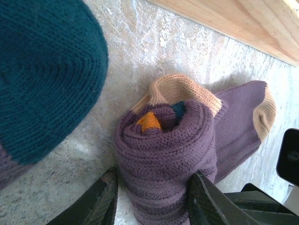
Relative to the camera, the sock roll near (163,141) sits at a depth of 7.6 cm.
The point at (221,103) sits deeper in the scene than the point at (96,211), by 3.8 cm.
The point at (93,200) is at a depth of 6.2 cm.
